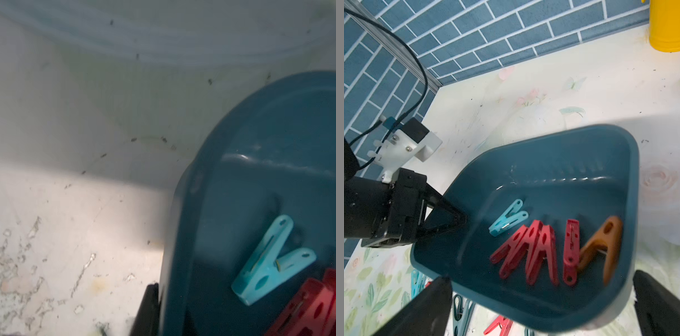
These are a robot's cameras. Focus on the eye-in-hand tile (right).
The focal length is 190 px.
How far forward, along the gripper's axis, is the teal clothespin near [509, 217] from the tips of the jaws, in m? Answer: 0.146 metres
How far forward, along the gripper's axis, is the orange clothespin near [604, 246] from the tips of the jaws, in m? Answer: 0.066 metres
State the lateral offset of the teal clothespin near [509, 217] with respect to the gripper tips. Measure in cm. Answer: left 4.0 centimetres
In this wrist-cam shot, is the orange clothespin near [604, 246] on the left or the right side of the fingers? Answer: right
